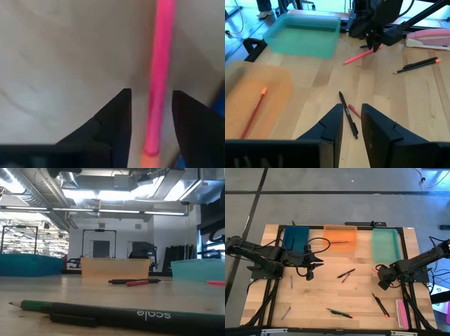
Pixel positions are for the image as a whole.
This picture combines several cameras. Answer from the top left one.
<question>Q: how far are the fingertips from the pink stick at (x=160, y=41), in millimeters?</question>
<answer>29 millimeters.</answer>
